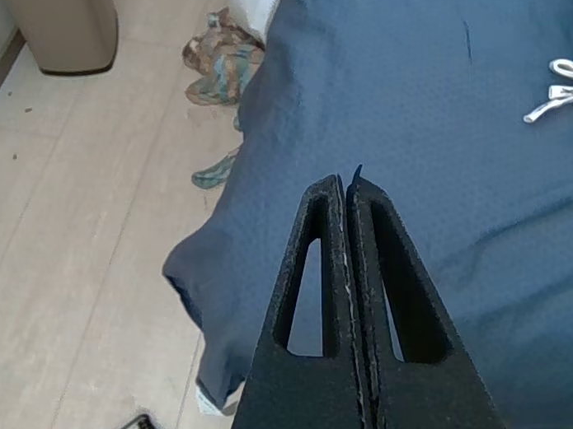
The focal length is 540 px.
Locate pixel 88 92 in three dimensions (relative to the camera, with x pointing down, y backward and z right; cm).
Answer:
(-26.3, -115.6, -43.1)

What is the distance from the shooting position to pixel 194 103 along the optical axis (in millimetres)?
1165

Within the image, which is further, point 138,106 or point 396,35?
point 138,106

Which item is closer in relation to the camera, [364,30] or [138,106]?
[364,30]

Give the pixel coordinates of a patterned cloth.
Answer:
(223, 62)

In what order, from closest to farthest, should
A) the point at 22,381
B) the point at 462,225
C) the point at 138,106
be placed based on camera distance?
1. the point at 462,225
2. the point at 22,381
3. the point at 138,106

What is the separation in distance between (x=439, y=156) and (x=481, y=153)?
37 mm

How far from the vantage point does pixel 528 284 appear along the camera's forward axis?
16.42 inches

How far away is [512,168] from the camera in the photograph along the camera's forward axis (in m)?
0.446

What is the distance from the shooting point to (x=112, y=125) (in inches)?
44.31

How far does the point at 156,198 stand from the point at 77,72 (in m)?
0.362

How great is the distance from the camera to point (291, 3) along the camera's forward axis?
1.825 ft

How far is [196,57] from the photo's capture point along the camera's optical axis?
1.214 m

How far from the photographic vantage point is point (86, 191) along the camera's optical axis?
1.059 meters

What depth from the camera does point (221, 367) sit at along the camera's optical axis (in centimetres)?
50.9

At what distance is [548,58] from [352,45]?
18.7 centimetres

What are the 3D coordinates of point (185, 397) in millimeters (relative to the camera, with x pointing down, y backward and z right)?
(317, -924, -176)

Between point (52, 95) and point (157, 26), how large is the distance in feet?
0.949
